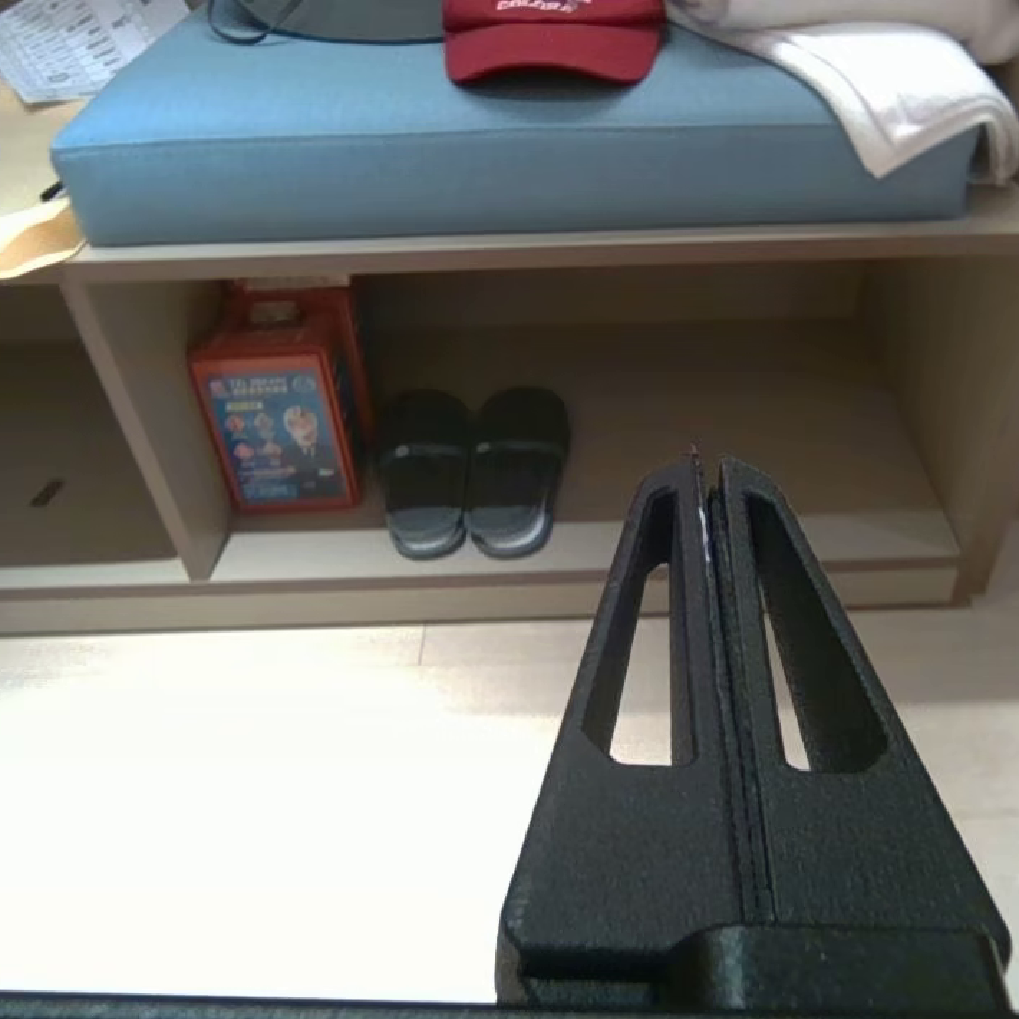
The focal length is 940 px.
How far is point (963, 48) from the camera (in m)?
0.796
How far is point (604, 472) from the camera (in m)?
1.084
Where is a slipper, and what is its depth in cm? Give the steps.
Position in the image: (523, 425)
Edge pixels: (470, 466), (560, 478)
Span in pixels = √((560 − 470)² + (478 − 466)²) = 91 px
True span ≈ 10.0 cm
Depth = focal length × true span ÷ span in pixels = 940 × 10.0 ÷ 91 = 103.3 cm
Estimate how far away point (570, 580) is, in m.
0.974
